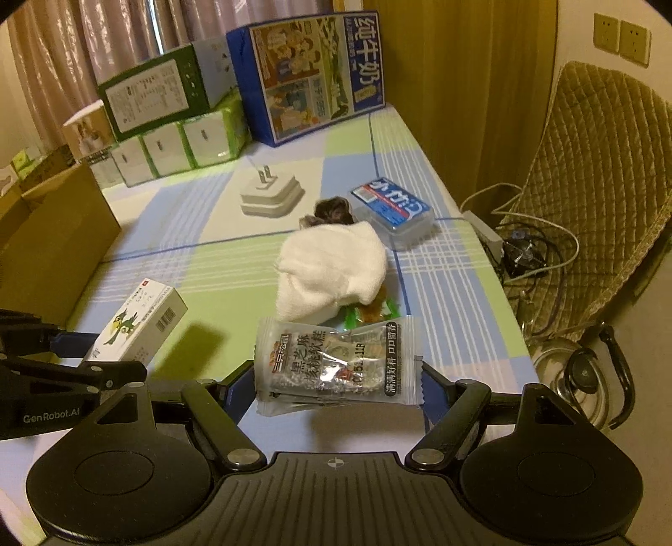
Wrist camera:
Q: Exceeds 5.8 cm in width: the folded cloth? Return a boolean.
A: True
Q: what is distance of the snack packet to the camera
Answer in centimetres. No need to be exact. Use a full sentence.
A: The range from the camera to the snack packet is 13 cm.
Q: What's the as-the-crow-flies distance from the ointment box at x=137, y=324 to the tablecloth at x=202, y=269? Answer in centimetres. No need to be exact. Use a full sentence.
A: The distance from the ointment box to the tablecloth is 14 cm.
